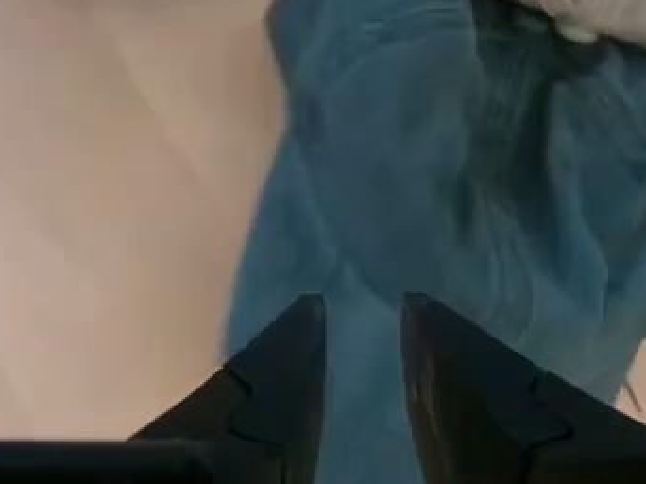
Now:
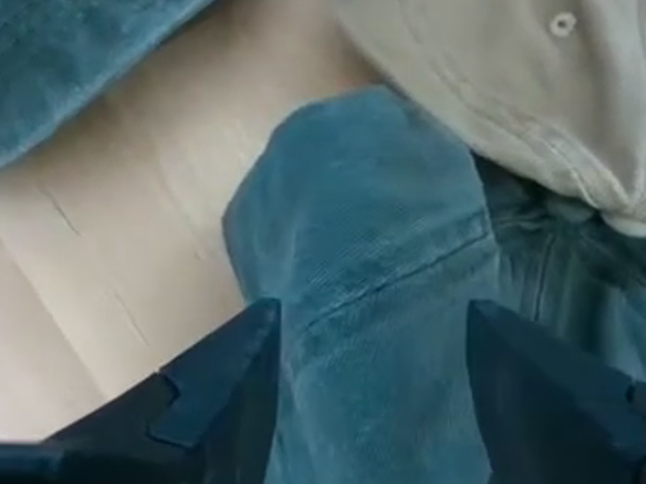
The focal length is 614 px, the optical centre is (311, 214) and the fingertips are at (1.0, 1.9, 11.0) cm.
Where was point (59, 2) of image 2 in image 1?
out of view
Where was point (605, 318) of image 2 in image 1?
[550, 104]
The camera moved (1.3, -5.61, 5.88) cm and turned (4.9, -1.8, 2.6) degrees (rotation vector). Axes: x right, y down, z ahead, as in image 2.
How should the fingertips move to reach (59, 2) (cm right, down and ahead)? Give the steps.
In image 1: out of view, so can't triangulate
Estimated depth ≈ 14.8 cm
Right of the camera = (x - centre x) × depth / focal length = (59 - 311) × 14.8 / 614 = -6.1 cm
Down from the camera = (y - centre y) × depth / focal length = (2 - 214) × 14.8 / 614 = -5.1 cm
Offset = (right, down, depth) - fingertips = (-6.1, -5.1, 14.8) - (1.0, 1.9, 11.0) = (-7.1, -7.0, 3.8) cm
Between the fingers? no
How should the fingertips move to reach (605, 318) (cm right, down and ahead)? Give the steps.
In image 1: (550, 104)
Lens distortion: small
With the camera's turn undone = (550, 104) rotated by (-4.9, 1.8, -2.6) degrees = (565, 145)
Disparity in y = 145 - 318 = -173 px
Pixels from centre = 145 - 214 = -69 px
Depth = (focal length × move down - pixels from centre × move ahead) / disparity = (614 × (-5.61) - (-69) × 5.88) / (-173) = (-3444.54 - (-405.72)) / (-173) = -3038.82 / (-173) = 17.6 cm
Right of the camera = (x - centre x) × depth / focal length = (605 - 311) × 17.6 / 614 = 8.4 cm
Down from the camera = (y - centre y) × depth / focal length = (318 - 214) × 17.6 / 614 = 3.0 cm
Offset = (right, down, depth) - fingertips = (8.4, 3.0, 17.6) - (1.0, 1.9, 11.0) = (7.4, 1.1, 6.6) cm
Between the fingers? no
